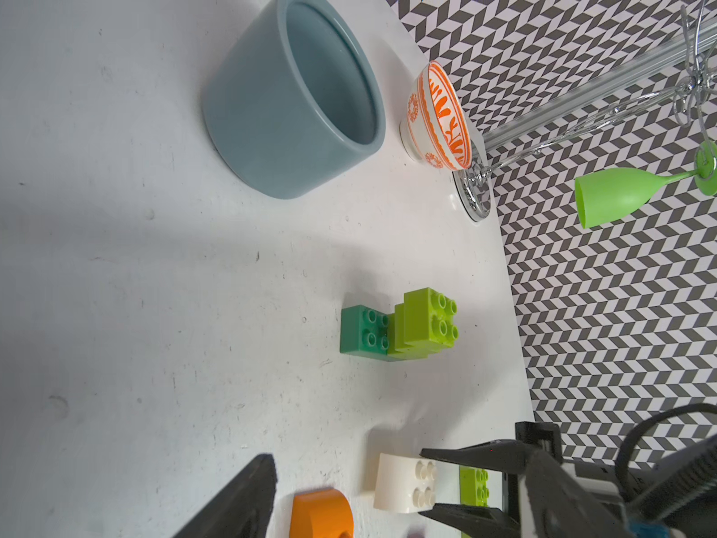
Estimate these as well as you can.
Compute the depth of pixel (503, 430) in camera coordinates. Give it in cm. 44.9 centimeters
What's nearer the camera in this picture, pixel (599, 336) or pixel (481, 333)? pixel (481, 333)
Pixel (375, 368) or pixel (110, 100): which one is nearer the camera? pixel (110, 100)
How far into the scene is pixel (84, 474), counting from the camera? Give it in cm. 11.3 centimeters
